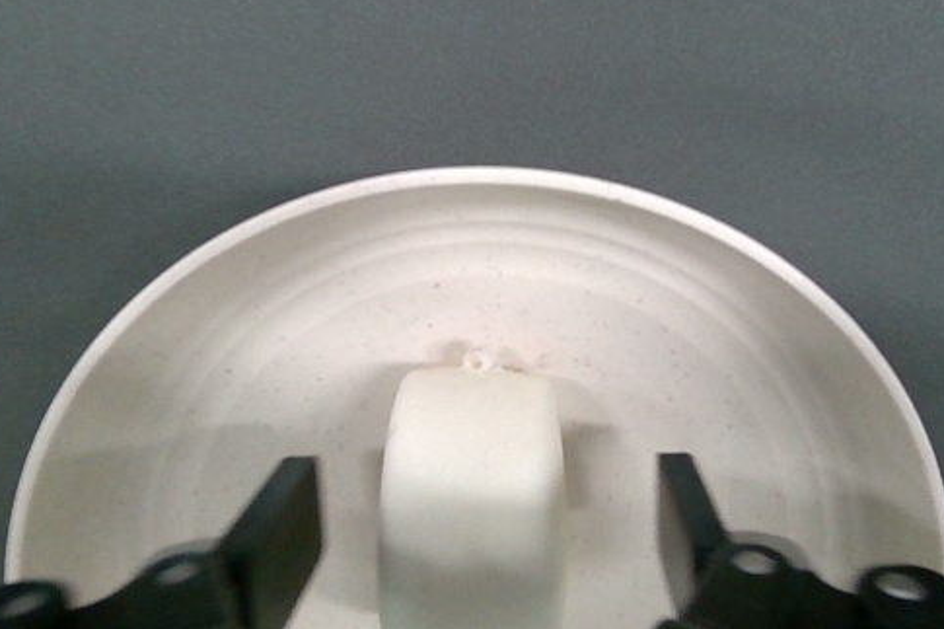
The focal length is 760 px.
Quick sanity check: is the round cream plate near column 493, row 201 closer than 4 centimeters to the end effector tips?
Nope
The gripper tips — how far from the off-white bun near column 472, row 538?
~2.0 centimeters
